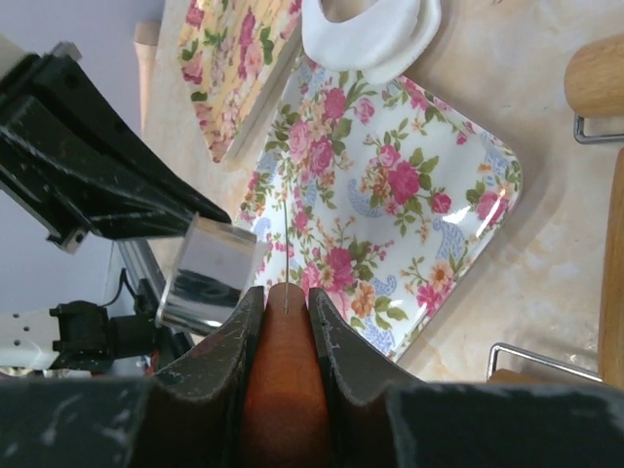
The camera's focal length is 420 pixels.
Q1. please estimate depth for the spot at [292, 72]
Measure in centimeters. No need to be exact.
A1. 34

Q2. please estimate depth for the spot at [560, 58]
Measure in centimeters. No need to be exact.
A2. 20

Q3. please estimate depth for the spot at [376, 96]
Measure in centimeters. No need to be exact.
A3. 28

Q4. please estimate depth for the spot at [237, 256]
Measure in centimeters. No need to be exact.
A4. 22

Q5. please estimate depth for the spot at [104, 338]
Measure in centimeters. No need to be exact.
A5. 56

Q6. please estimate depth for the spot at [27, 259]
Measure in centimeters. No need to be exact.
A6. 79

Q7. If you measured straight from the spot at [27, 259] to the spot at [292, 72] with a ruler, what would you get? Measure in centimeters. No need to be exact.
A7. 71

